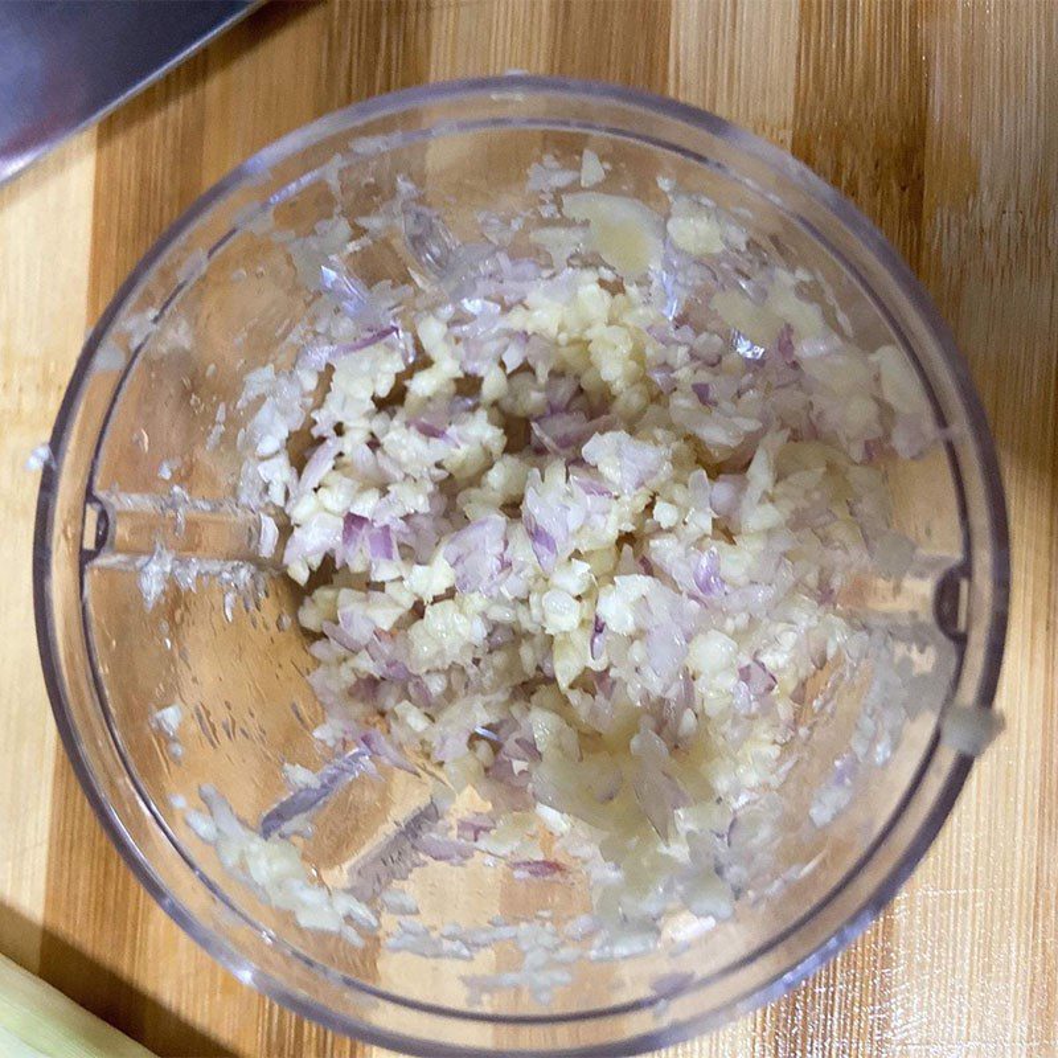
distance from the pile of minced aromatics located at (582, 529) to the spot at pixel (1042, 907) is roughly 0.071 m
In this image, the depth of the pile of minced aromatics is roughly 0.189 m.
The camera's distance to the spot at pixel (267, 415) comes out to 0.197 m.
The spot at pixel (562, 577) sits 0.190 m from the camera.
The estimated depth of the spot at pixel (255, 779) from the camera is 0.191 m.
The spot at pixel (267, 415) lies at a distance from the spot at pixel (562, 577) of about 0.041 m.
From the lens, the spot at pixel (1042, 907) is about 0.193 m away.
